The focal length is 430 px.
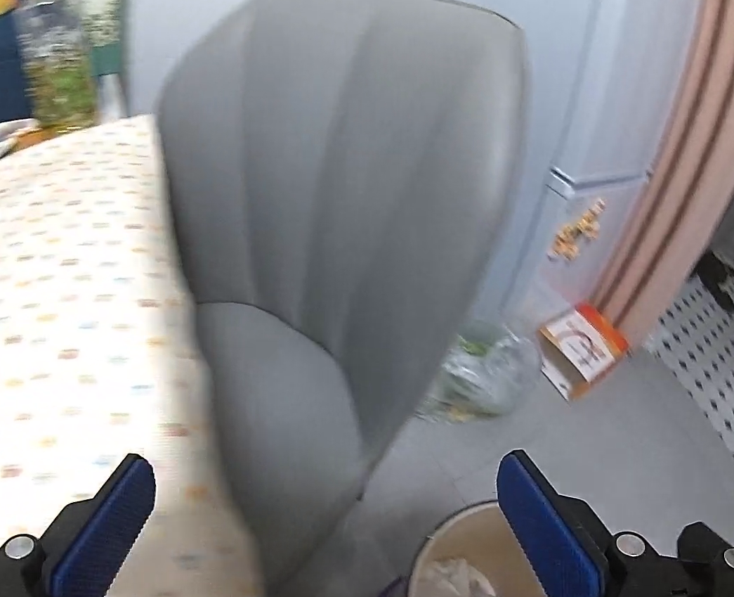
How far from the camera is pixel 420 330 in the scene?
393mm

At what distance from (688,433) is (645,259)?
0.58m

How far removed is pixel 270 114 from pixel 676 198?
3.396ft

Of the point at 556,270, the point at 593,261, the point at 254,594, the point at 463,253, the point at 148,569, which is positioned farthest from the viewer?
the point at 593,261

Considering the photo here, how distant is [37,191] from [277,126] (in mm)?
290

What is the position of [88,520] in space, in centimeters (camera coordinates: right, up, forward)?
(-5.6, -4.5, 6.6)

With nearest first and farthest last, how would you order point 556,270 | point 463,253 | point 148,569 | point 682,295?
point 148,569 < point 463,253 < point 556,270 < point 682,295

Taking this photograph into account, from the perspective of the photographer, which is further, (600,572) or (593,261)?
(593,261)

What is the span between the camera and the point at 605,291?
122.3 cm

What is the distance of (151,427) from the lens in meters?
0.17

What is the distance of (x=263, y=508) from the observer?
1.378ft

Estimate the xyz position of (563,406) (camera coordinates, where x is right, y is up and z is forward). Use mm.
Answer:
(553, -285, 1088)

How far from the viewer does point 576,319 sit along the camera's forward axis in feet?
3.90

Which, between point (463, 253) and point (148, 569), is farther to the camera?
point (463, 253)

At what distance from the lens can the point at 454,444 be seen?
0.98m

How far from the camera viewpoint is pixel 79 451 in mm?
152

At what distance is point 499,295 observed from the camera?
3.452ft

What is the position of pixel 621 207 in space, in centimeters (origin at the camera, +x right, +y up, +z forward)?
(67.5, 24.9, 98.1)

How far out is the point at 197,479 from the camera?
0.536ft

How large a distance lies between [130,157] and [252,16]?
26.4 cm

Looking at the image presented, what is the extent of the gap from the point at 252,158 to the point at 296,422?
33.6 centimetres

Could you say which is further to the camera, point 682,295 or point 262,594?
point 682,295

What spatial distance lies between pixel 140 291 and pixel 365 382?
0.31 meters
